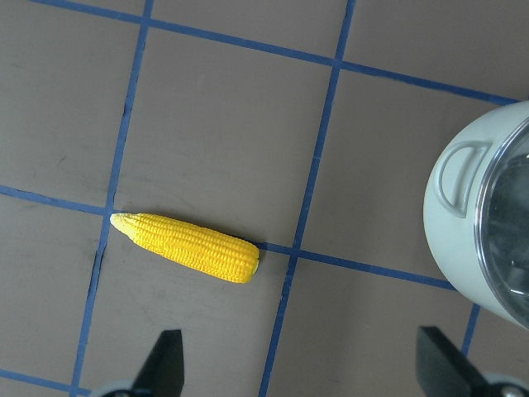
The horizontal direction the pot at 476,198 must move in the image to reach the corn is left.
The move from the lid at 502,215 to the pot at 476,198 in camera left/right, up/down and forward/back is 8 cm to the left, 2 cm up and 9 cm back.
